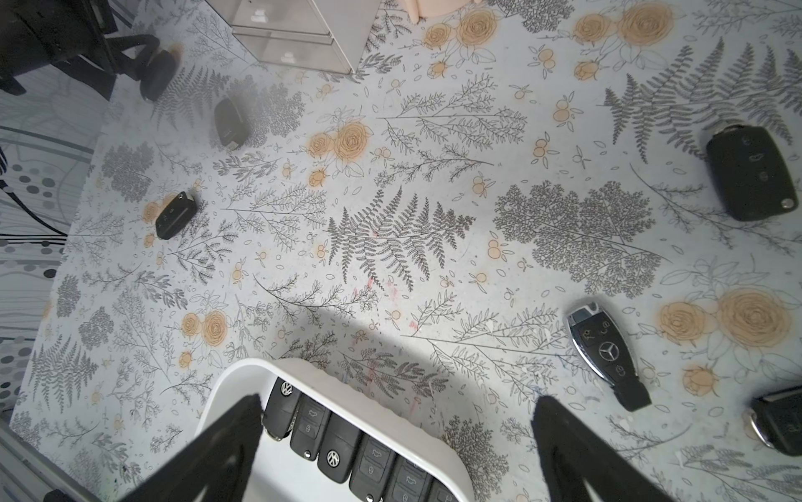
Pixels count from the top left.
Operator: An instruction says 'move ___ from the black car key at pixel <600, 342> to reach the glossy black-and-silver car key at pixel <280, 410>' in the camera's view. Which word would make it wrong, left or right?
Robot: Right
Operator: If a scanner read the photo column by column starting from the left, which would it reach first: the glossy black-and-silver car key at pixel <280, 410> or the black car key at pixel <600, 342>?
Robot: The glossy black-and-silver car key
